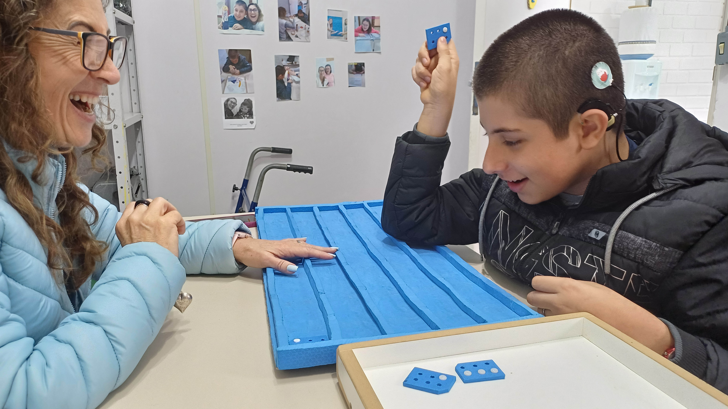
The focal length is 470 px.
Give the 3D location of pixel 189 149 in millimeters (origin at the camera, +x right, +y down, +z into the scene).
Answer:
(-949, -301, 2576)

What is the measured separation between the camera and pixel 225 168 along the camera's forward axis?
265 cm

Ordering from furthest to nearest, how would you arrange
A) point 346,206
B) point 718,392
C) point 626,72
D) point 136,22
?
point 626,72
point 136,22
point 346,206
point 718,392

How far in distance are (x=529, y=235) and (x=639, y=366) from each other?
470 mm

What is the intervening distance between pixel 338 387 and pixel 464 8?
2772mm

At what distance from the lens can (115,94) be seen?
5.75 ft

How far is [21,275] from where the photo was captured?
0.62 m

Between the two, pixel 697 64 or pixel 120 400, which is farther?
pixel 697 64

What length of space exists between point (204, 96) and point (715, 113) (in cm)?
253

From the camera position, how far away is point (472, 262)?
3.69 ft

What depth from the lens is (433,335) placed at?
1.93 feet

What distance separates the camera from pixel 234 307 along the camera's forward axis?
0.86 meters

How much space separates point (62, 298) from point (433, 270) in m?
0.66

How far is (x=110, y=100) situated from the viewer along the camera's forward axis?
1.74 metres

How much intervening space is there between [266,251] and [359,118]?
1935mm

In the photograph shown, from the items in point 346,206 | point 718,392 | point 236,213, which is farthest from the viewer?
point 236,213

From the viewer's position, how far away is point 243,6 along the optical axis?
2490mm

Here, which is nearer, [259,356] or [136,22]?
[259,356]

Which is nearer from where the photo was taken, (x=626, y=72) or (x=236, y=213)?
(x=236, y=213)

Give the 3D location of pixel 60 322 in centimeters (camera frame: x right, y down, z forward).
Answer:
(-44, 17, 69)

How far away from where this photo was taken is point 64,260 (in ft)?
2.46

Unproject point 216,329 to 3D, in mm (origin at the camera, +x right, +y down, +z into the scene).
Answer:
(-242, 206, 780)

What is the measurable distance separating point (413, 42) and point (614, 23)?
1501mm
